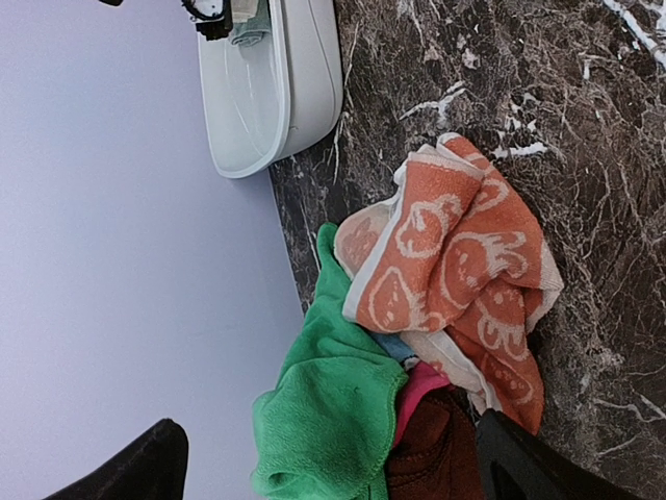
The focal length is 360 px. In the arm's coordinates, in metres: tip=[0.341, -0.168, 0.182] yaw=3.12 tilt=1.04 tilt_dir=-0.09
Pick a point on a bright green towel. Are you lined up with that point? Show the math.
Bright green towel: pixel (325, 426)
Going straight down, the gripper lands at: (580, 286)
Error right in the image: about -0.087 m
Error up in the image: about -0.104 m
Image right, in the arm's axes = (cos(yaw), sin(yaw)) = (cos(3.12), sin(3.12)) = (-1.000, 0.022)
Image up, in the arm's axes = (-sin(yaw), cos(yaw)) = (-0.022, -1.000)
Move = error right * image right + error up * image up = -0.087 * (-1.000, 0.022) + (-0.104) * (-0.022, -1.000) = (0.089, 0.102) m
Target = tip + move = (0.341, -0.168) + (0.089, 0.102) = (0.430, -0.066) m
Length of the move = sqrt(0.089^2 + 0.102^2) = 0.135 m
Lined up (within 0.02 m)? 0.135 >= 0.02, so no
